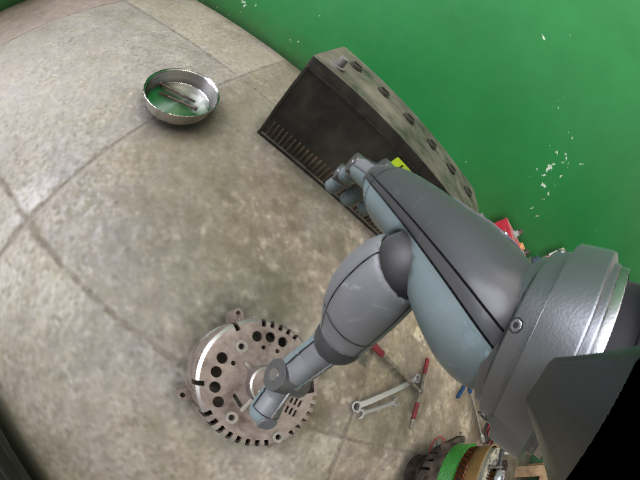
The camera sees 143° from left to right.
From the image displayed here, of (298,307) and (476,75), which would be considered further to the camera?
(476,75)

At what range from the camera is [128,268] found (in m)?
0.26

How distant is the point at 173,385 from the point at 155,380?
0.02 metres

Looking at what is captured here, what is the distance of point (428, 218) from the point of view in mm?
82

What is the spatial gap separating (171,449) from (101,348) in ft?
0.48

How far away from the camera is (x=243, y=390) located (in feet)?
0.75

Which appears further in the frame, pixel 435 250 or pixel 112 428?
pixel 112 428

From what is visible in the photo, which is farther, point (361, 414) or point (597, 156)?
point (597, 156)

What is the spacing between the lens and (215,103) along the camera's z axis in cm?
40.3

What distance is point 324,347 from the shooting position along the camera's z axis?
0.370 feet

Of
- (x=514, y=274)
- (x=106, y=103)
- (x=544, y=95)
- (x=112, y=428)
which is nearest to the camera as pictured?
(x=514, y=274)

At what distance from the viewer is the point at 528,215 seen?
0.77 meters

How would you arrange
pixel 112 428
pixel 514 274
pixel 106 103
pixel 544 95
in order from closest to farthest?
pixel 514 274
pixel 112 428
pixel 106 103
pixel 544 95

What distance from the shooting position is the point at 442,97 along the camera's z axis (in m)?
0.63

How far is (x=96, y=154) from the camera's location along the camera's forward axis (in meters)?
0.27

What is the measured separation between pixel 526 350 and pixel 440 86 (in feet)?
2.66

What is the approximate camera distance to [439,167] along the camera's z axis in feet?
1.55

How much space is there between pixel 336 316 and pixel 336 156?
422 mm

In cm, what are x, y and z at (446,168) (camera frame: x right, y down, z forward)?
(28.2, -15.9, 50.7)

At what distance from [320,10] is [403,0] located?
24.7 centimetres

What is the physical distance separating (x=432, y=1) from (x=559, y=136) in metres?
0.57

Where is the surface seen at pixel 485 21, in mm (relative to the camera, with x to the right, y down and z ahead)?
(452, -597, 410)

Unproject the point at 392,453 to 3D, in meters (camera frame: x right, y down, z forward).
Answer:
(0.145, 0.427, 0.373)
